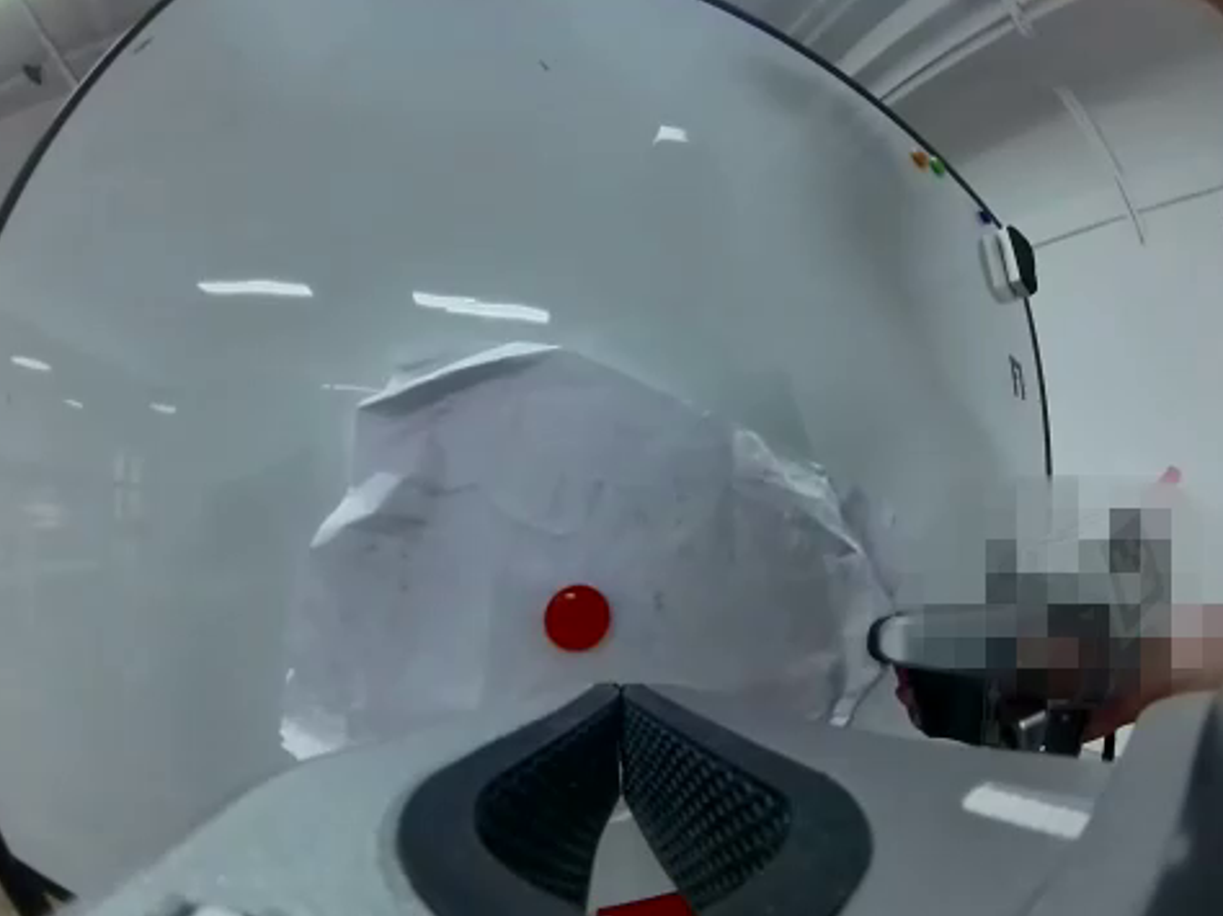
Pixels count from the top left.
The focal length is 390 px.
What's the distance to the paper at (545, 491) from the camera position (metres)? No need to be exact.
0.17

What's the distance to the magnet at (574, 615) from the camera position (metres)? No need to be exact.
0.18

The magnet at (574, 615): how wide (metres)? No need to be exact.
0.03

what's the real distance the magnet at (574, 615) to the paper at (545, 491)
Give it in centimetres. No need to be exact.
6

